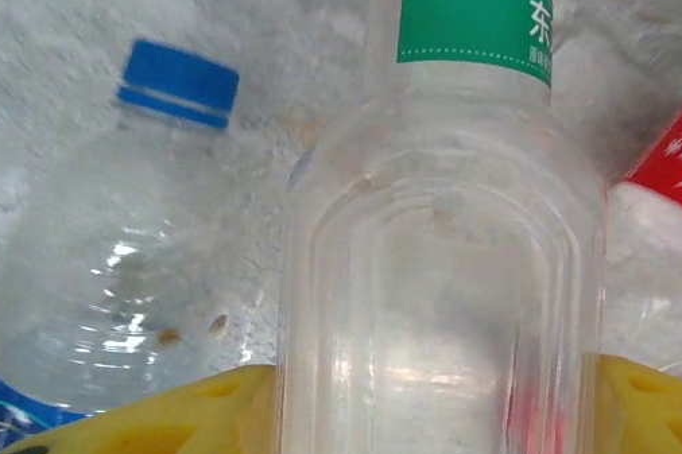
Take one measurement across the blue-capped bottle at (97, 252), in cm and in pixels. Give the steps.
Real size ≈ 6.9 cm
Opposite edges: (9, 244), (210, 263)
Apparent size = √((210 − 9)² + (263 − 244)²) = 202 px
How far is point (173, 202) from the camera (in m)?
0.172
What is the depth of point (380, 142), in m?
0.084
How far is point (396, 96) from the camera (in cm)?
8.8
